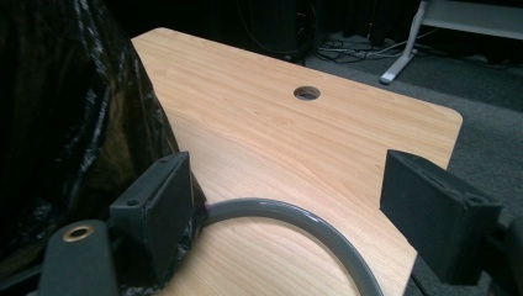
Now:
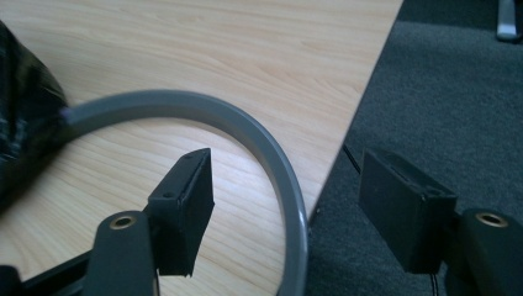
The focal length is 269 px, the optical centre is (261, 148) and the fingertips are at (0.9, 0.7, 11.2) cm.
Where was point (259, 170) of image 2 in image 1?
[352, 284]
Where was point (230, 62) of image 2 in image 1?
[319, 174]
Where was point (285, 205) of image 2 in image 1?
out of view
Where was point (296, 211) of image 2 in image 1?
out of view
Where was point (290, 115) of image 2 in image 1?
[371, 236]
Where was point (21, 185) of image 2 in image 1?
[180, 262]
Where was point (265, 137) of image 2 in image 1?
[353, 253]
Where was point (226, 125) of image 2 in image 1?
[322, 236]
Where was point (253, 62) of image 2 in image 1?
[338, 178]
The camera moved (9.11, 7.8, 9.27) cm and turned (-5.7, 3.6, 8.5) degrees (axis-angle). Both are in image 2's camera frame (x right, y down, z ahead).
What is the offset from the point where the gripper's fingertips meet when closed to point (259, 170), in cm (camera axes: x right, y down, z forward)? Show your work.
Same point in image 1: (352, 284)
Lens distortion: small
Without the rotation = (352, 284) rotated by (5.7, -3.6, -8.5) degrees = (346, 237)
Parallax in x = 346 - 259 = 87 px
Pixels from centre = 346 - 261 = 85 px
Depth = (focal length × move right - pixels from centre × move ahead) / parallax = (269 × 9.11 - 85 × 9.27) / 87 = (2450.59 - 787.95) / 87 = 1662.64 / 87 = 19.1 cm
Right of the camera = (x - centre x) × depth / focal length = (259 - 261) × 19.1 / 269 = -0.1 cm
Down from the camera = (y - centre y) × depth / focal length = (170 - 148) × 19.1 / 269 = 1.6 cm
From the fingertips = (right, down, depth) - fingertips = (-0.1, 1.6, 19.1) - (0.9, 0.7, 11.2) = (-1.0, 0.9, 7.9) cm
Between the fingers? no
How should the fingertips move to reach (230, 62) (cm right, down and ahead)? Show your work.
Same point in image 1: (319, 174)
Lens distortion: small
Without the rotation = (319, 174) rotated by (5.7, -3.6, -8.5) degrees = (303, 140)
Parallax in y = 140 - 62 = 78 px
Pixels from centre = 140 - 148 = -8 px
Depth = (focal length × move down - pixels from centre × move ahead) / parallax = (269 × 7.8 - (-8) × 9.27) / 78 = (2098.2 - (-74.16)) / 78 = 2172.36 / 78 = 27.9 cm
Right of the camera = (x - centre x) × depth / focal length = (230 - 261) × 27.9 / 269 = -3.2 cm
Down from the camera = (y - centre y) × depth / focal length = (62 - 148) × 27.9 / 269 = -8.9 cm
From the fingertips = (right, down, depth) - fingertips = (-3.2, -8.9, 27.9) - (0.9, 0.7, 11.2) = (-4.1, -9.6, 16.7) cm
Between the fingers? no
